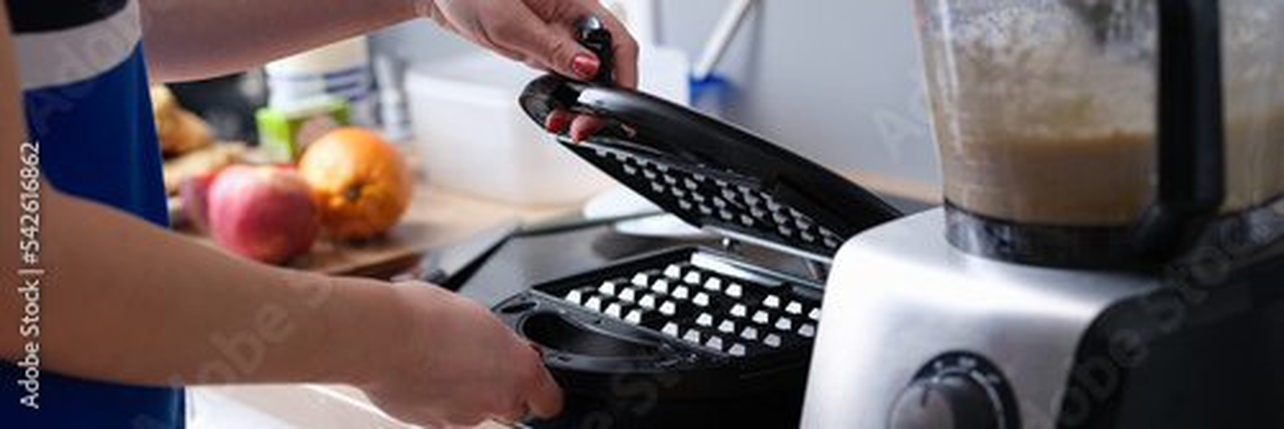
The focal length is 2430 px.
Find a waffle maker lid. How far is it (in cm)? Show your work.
Location: (710, 168)
Endpoints: (527, 88), (876, 224)
Apparent span = sqrt((876 - 527)**2 + (224 - 88)**2) = 375 px
Real span ~ 20.4 cm
Depth = focal length * real span / apparent span = 2430 * 20.4 / 375 = 132.2 cm
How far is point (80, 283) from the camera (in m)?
1.12
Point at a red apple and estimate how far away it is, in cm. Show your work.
Location: (263, 211)
Endpoints: (211, 193), (319, 229)
Apparent span = sqrt((319 - 211)**2 + (229 - 193)**2) = 114 px
Real span ~ 7.8 cm
Depth = focal length * real span / apparent span = 2430 * 7.8 / 114 = 166.3 cm
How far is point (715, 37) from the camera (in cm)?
183.7
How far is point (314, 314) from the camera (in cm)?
116.3
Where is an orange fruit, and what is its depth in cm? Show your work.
Location: (358, 181)
Endpoints: (322, 134), (389, 227)
Apparent span = sqrt((389 - 322)**2 + (227 - 134)**2) = 115 px
Real span ~ 8.0 cm
Depth = focal length * real span / apparent span = 2430 * 8.0 / 115 = 169.0 cm
